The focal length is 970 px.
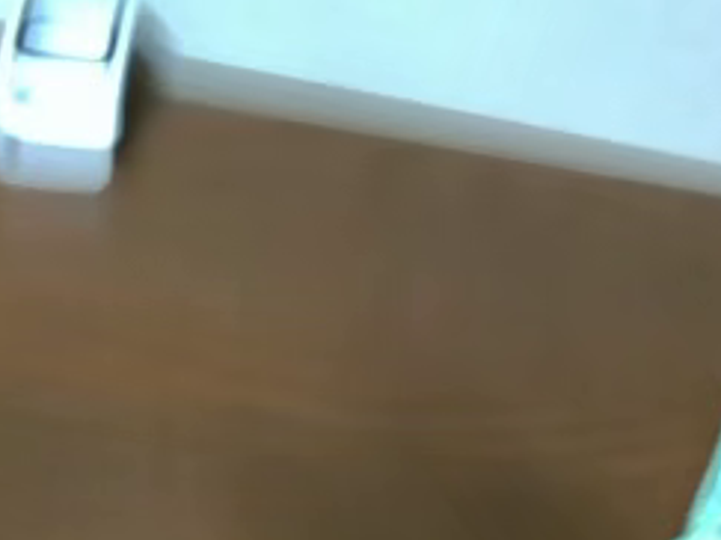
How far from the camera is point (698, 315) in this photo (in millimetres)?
689

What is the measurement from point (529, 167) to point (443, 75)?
4.21 inches

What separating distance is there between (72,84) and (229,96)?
0.15 m

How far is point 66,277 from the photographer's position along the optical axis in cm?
63.8

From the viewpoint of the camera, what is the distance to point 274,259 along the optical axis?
0.67 meters

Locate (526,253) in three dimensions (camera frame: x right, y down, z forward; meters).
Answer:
(0.124, -0.013, 0.710)

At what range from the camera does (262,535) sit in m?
0.53

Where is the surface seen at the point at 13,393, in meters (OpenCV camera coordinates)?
(-0.200, 0.071, 0.570)

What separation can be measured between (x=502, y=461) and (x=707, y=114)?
0.39 meters

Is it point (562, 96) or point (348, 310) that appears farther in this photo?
point (562, 96)

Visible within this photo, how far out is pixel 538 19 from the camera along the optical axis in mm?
755

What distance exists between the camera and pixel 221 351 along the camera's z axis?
611mm

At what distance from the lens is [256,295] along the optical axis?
2.121 ft

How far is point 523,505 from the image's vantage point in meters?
0.56

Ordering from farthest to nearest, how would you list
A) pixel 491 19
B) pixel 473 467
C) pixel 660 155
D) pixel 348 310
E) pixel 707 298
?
pixel 660 155
pixel 491 19
pixel 707 298
pixel 348 310
pixel 473 467

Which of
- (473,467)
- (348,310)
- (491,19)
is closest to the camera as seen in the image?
(473,467)

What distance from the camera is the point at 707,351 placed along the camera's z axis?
66.5cm

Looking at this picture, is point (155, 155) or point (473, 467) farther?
point (155, 155)

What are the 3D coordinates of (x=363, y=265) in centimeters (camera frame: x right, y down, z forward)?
(0.3, -0.4, 68.0)

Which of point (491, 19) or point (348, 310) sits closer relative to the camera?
point (348, 310)

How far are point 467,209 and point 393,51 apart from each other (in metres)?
0.15

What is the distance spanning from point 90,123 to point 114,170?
0.133ft

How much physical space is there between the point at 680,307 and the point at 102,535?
42.4cm
